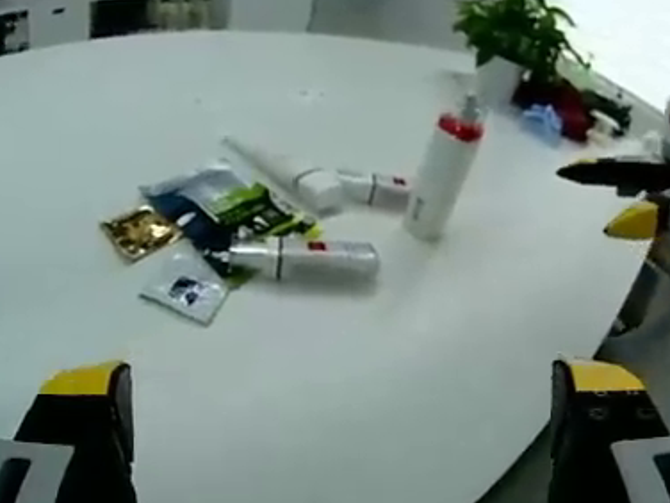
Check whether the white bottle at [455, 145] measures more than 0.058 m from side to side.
No.
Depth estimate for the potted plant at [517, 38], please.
It's 0.82 m away.
